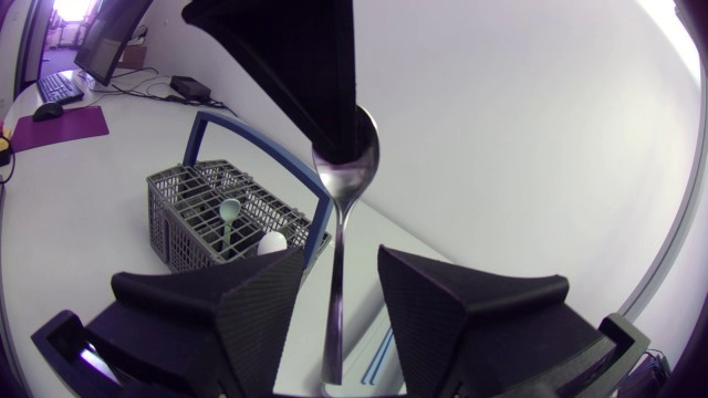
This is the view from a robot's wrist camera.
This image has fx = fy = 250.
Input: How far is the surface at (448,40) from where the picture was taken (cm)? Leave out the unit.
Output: 57.2
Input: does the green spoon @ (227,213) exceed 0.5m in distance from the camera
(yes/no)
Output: no
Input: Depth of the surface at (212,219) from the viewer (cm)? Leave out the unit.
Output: 25.0
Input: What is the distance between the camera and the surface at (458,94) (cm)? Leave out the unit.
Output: 59.6
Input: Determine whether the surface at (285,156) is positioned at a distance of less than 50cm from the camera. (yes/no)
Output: yes
